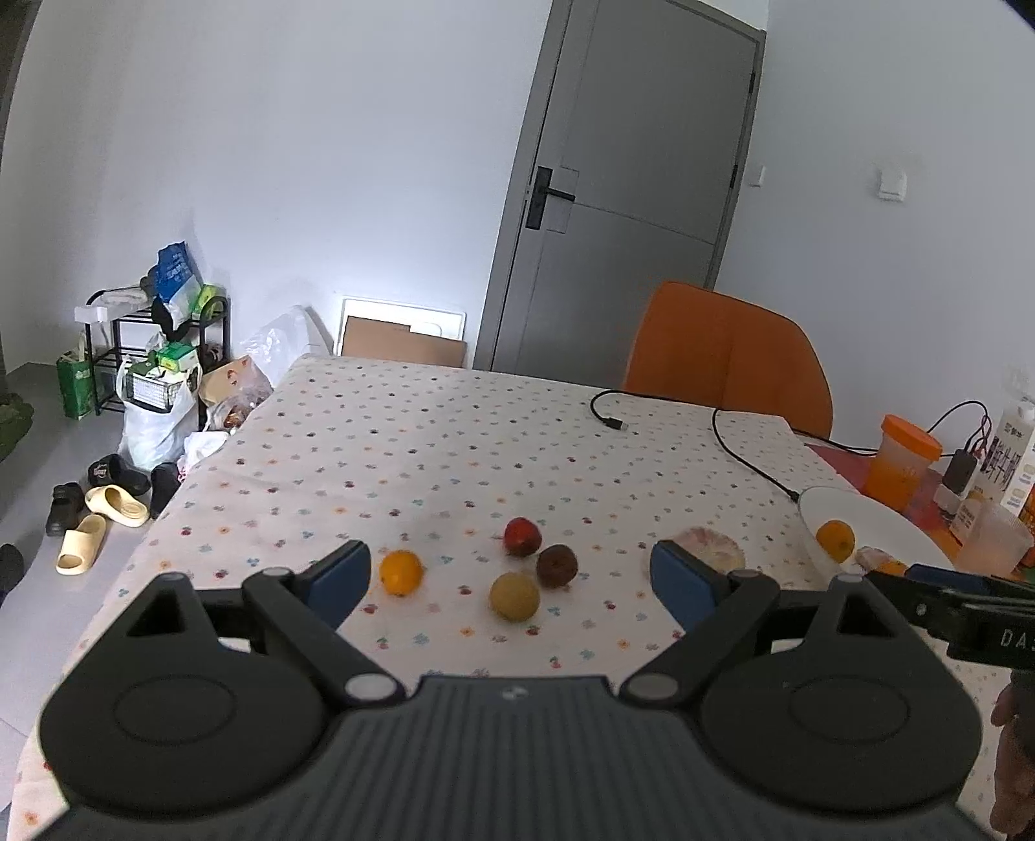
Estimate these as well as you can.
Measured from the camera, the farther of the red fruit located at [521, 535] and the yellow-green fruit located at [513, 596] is the red fruit.
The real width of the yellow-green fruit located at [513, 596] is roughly 0.028 meters.
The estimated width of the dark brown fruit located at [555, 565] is 0.026 meters.
